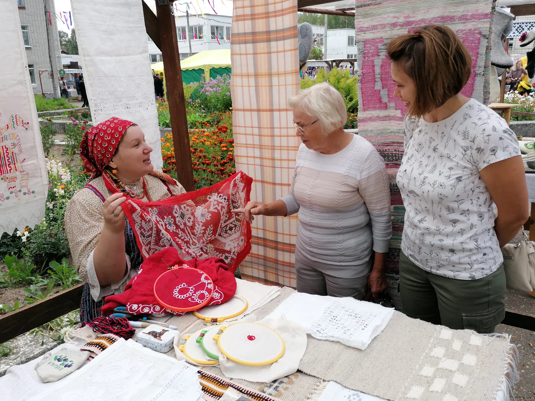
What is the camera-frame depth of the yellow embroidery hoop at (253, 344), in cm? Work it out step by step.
Opposite edges: (213, 340), (283, 340)
Real size across the line of sight ~ 24.4 cm
Size in the image = 283 - 213 = 70 px
Focal length ~ 400 px
Depth = focal length * real size / size in the image = 400 * 24.4 / 70 = 139.4 cm
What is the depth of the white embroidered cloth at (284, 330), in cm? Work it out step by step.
Opposite edges: (219, 354), (303, 354)
Real size across the line of sight ~ 29.3 cm
Size in the image = 303 - 219 = 84 px
Depth = focal length * real size / size in the image = 400 * 29.3 / 84 = 139.5 cm
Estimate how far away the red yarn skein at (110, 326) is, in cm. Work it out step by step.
Opposite edges: (86, 323), (134, 333)
Real size across the line of sight ~ 20.5 cm
Size in the image = sqrt((134 - 86)**2 + (333 - 323)**2) = 49 px
Depth = focal length * real size / size in the image = 400 * 20.5 / 49 = 167.3 cm
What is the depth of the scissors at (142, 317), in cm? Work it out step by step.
Opposite edges: (111, 314), (165, 323)
Real size across the line of sight ~ 24.3 cm
Size in the image = sqrt((165 - 111)**2 + (323 - 314)**2) = 55 px
Depth = focal length * real size / size in the image = 400 * 24.3 / 55 = 176.7 cm
